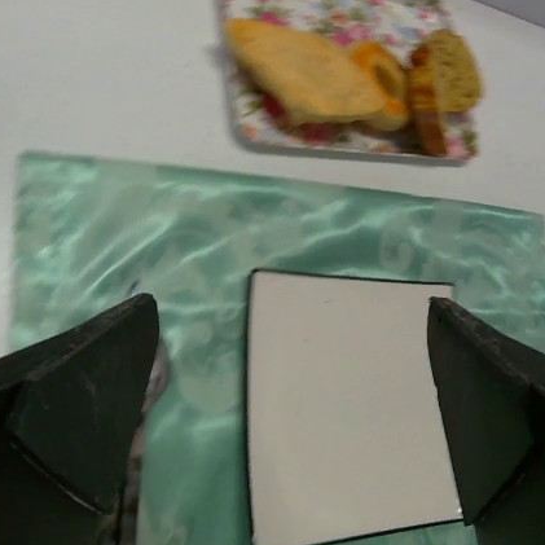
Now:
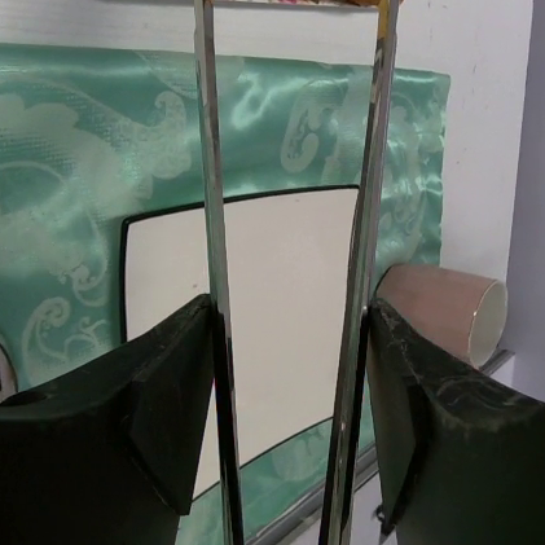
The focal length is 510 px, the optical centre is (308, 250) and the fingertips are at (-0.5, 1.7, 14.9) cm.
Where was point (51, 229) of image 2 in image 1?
[207, 276]
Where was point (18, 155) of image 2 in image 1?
[192, 228]
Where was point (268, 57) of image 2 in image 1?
[364, 187]
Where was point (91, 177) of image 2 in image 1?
[236, 248]
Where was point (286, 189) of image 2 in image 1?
[387, 279]
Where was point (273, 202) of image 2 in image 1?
[374, 286]
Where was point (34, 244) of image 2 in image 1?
[195, 283]
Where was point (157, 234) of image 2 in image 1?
[277, 288]
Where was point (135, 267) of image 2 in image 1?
[259, 307]
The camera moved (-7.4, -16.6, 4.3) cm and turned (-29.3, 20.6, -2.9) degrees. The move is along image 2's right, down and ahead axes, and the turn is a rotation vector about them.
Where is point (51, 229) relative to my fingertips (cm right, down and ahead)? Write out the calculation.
Match in image 1: (207, 276)
Lens distortion: small
With the camera's turn undone = (207, 276) rotated by (29.3, -20.6, 2.9) degrees = (-36, -39)
Parallax in y = -39 - 229 = -268 px
Pixels from centre = -39 - 250 = -289 px
Depth = (focal length * move down - pixels from centre * move ahead) / parallax = (510 * (-16.6) - (-289) * 4.3) / (-268) = (-8466 - (-1242.7)) / (-268) = -7223.3 / (-268) = 27.0 cm
Right of the camera ≈ -13.8 cm
Down from the camera ≈ -1.1 cm
Offset = (right, down, depth) - fingertips = (-13.8, -1.1, 27.0) - (-0.5, 1.7, 14.9) = (-13.3, -2.8, 12.1) cm
If I closed now, would that point be between the fingertips? no
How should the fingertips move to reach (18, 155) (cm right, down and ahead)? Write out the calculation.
Match in image 1: (192, 228)
Lens distortion: small
With the camera's turn undone = (192, 228) rotated by (29.3, -20.6, 2.9) degrees = (-73, -120)
Parallax in y = -120 - 155 = -275 px
Pixels from centre = -120 - 250 = -370 px
Depth = (focal length * move down - pixels from centre * move ahead) / parallax = (510 * (-16.6) - (-370) * 4.3) / (-275) = (-8466 - (-1591)) / (-275) = -6875 / (-275) = 25.0 cm
Right of the camera ≈ -14.4 cm
Down from the camera ≈ -4.7 cm
Offset = (right, down, depth) - fingertips = (-14.4, -4.7, 25.0) - (-0.5, 1.7, 14.9) = (-13.9, -6.4, 10.1) cm
If I closed now, would that point be between the fingertips? no
